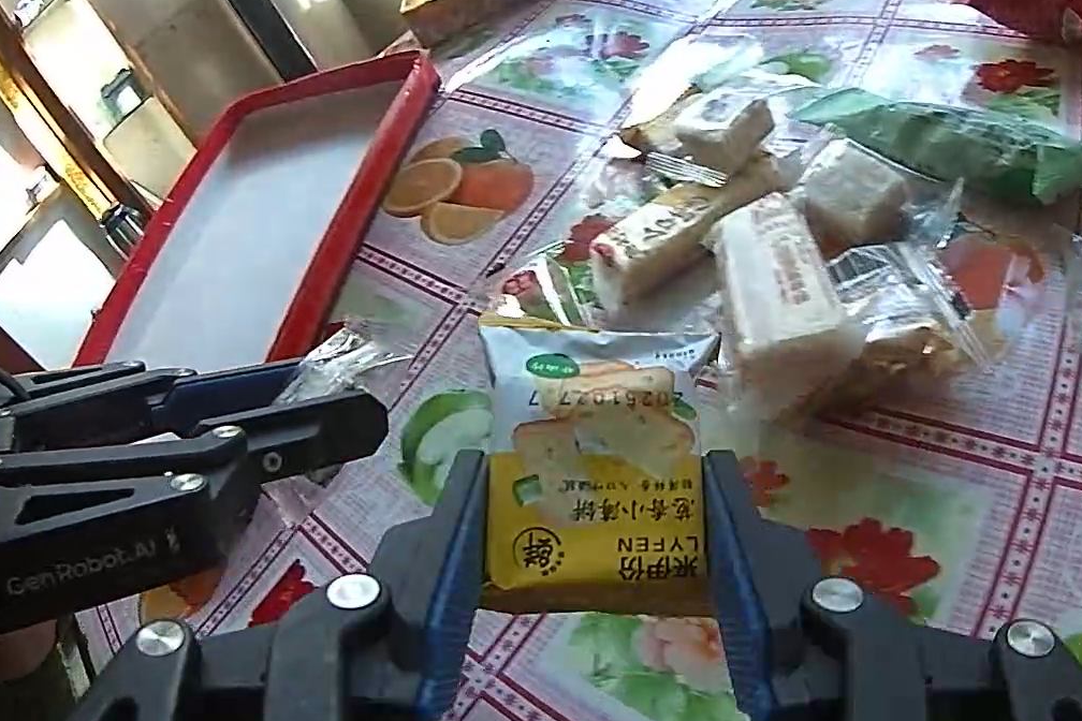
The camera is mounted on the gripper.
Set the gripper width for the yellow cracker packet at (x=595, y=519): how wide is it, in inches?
1.5in
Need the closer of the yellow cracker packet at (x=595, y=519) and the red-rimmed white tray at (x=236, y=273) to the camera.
The yellow cracker packet
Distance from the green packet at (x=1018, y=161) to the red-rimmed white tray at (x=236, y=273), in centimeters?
40.6cm
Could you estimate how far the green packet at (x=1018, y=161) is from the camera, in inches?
7.7in
